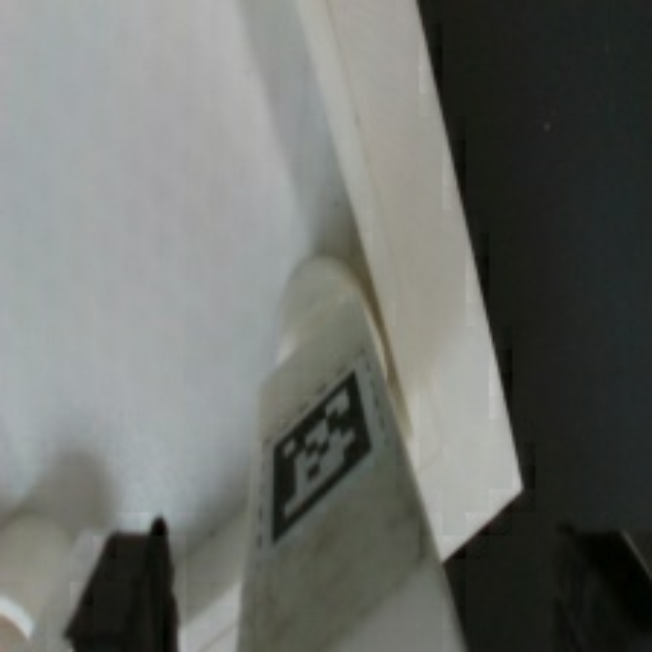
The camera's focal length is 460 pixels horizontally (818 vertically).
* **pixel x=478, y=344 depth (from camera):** 0.135 m
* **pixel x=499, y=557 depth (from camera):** 0.183 m
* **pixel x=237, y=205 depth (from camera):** 0.148 m
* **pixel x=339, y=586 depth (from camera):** 0.069 m
